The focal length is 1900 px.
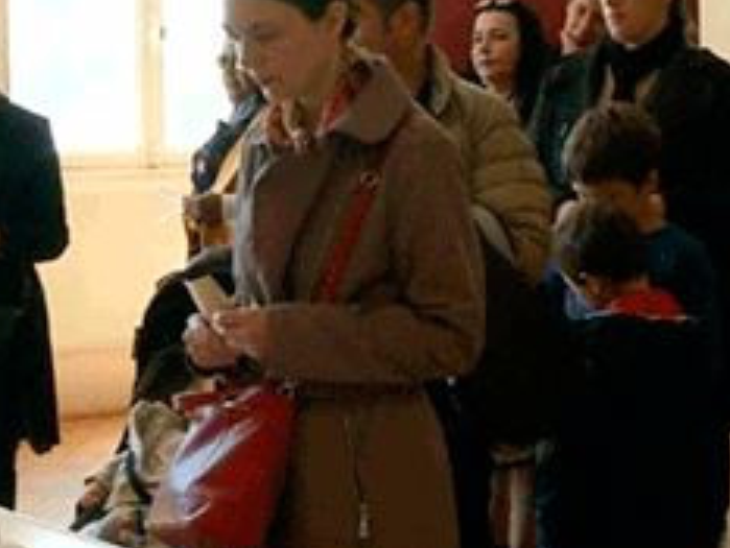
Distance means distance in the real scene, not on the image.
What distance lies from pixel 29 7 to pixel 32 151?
3387 mm

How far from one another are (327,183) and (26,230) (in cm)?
224

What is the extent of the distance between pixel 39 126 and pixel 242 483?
240cm

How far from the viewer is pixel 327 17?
225 centimetres

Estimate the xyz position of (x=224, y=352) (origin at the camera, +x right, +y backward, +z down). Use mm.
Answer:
(-175, -2349, 97)

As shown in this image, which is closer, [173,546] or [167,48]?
[173,546]

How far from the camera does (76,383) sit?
7.58m

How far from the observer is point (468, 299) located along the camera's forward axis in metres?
2.28

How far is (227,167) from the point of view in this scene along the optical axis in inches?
160

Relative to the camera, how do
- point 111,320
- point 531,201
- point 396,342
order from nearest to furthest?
1. point 396,342
2. point 531,201
3. point 111,320

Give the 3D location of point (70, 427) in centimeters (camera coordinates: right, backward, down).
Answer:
(-115, -734, 60)

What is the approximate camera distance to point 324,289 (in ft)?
7.58

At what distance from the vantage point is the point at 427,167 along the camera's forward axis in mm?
2278

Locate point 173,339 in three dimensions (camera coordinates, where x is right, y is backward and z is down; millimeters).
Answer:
(-344, -3410, 119)

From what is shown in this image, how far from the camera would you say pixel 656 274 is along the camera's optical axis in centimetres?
345

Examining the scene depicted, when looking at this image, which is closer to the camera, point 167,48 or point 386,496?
point 386,496

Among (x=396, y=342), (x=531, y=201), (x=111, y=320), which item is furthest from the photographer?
(x=111, y=320)

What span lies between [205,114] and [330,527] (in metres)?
6.15

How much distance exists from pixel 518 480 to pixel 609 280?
1.62 metres

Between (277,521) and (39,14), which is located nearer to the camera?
(277,521)

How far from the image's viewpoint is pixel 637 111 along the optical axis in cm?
348

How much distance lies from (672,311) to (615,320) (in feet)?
0.36

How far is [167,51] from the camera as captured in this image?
321 inches
